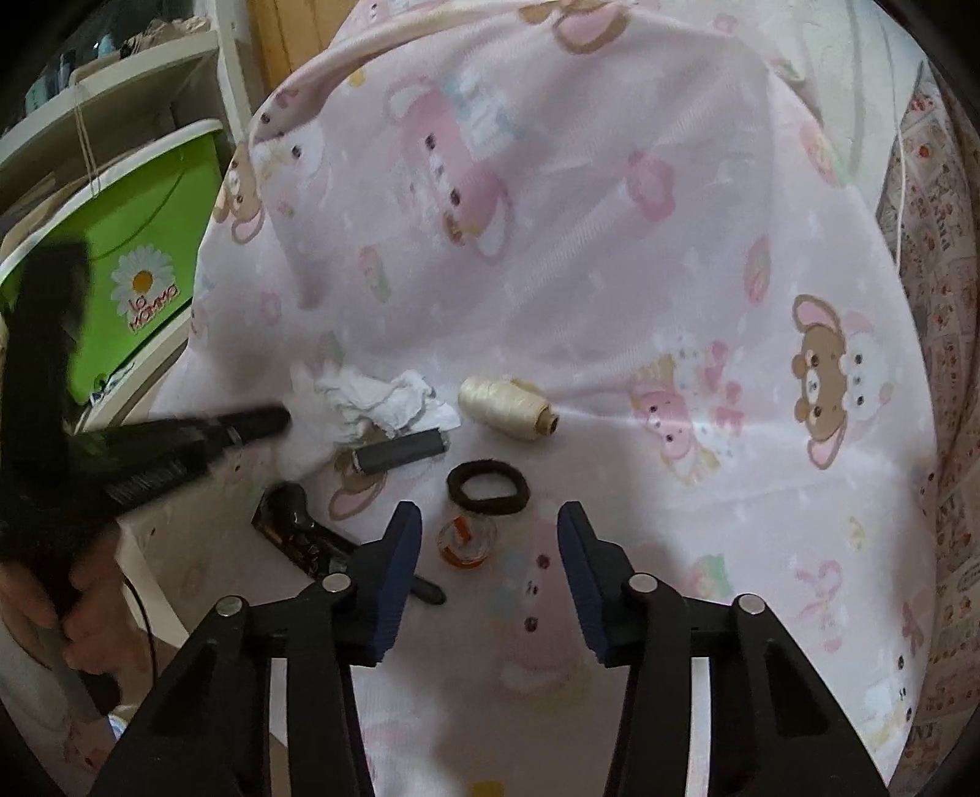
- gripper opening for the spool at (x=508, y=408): 1 inch
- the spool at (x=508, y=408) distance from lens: 7 inches
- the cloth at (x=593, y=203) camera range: 5 inches
